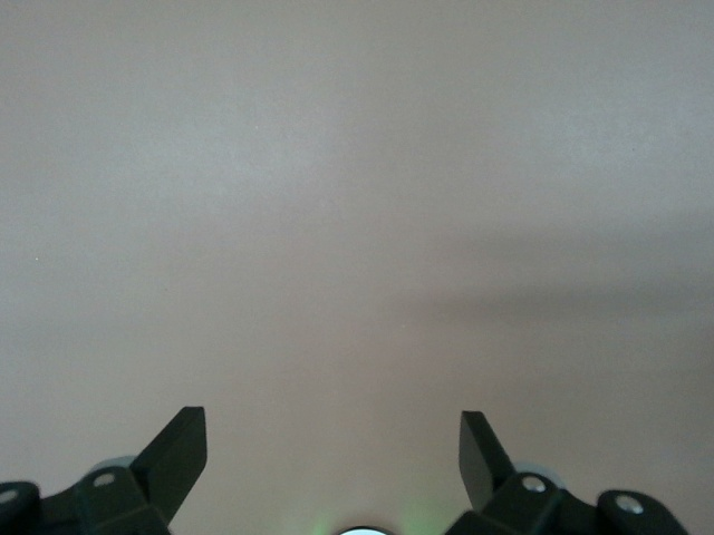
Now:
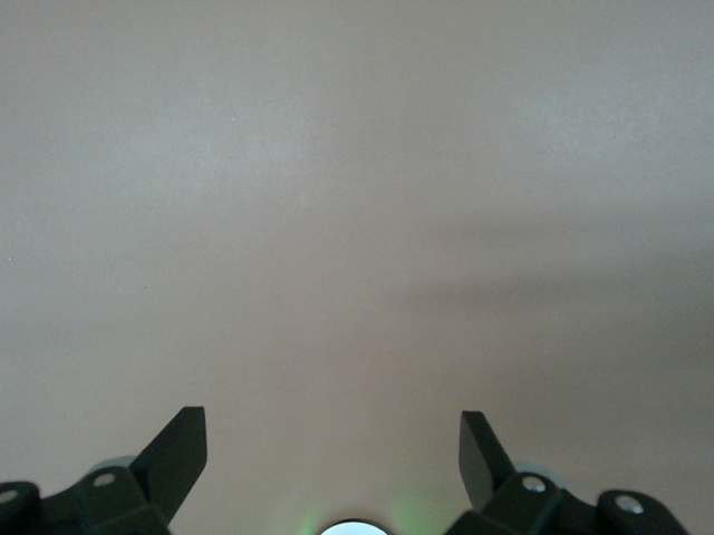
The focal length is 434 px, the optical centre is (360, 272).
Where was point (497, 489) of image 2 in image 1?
on the gripper
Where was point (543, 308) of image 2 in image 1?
[559, 318]
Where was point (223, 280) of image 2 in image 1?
[242, 284]
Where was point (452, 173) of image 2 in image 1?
[471, 183]
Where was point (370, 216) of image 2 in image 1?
[389, 224]
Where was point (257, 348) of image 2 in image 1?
[273, 351]
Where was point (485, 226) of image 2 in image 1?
[503, 236]
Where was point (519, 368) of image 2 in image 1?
[533, 378]
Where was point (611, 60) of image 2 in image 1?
[631, 75]
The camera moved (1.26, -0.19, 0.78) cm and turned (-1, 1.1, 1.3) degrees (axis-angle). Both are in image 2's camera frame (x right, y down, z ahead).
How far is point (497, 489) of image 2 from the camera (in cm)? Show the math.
Match in image 1: it moves with the camera, so can't triangulate
Depth by eye ≈ 11.3 cm
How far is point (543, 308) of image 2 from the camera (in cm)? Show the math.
Match in image 1: (559, 318)
Lens distortion: small
With the camera's turn undone = (559, 318) rotated by (1, -1.1, -1.3) degrees = (550, 306)
Parallax in x = 550 - 543 = 7 px, too small to triangulate
Depth by eye ≈ 61.9 cm
